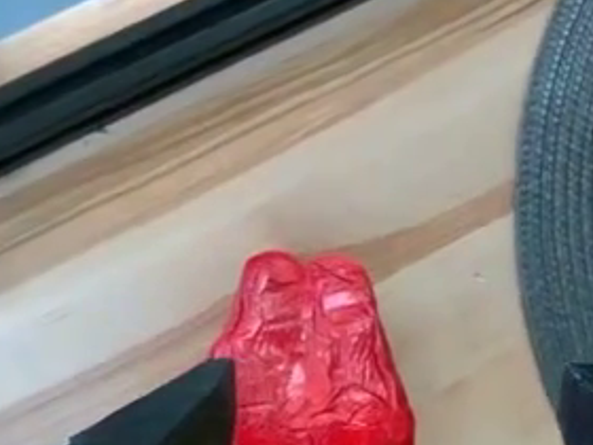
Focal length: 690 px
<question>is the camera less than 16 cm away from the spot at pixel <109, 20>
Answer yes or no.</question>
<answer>No</answer>
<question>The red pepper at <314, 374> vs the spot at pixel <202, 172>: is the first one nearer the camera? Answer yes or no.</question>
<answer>Yes</answer>
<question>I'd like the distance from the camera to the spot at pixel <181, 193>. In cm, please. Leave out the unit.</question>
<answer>24.5</answer>
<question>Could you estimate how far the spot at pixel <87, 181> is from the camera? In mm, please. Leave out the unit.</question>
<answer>246</answer>
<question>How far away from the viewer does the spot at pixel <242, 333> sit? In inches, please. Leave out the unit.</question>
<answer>7.6</answer>
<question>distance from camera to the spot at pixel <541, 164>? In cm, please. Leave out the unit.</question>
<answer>24.7</answer>
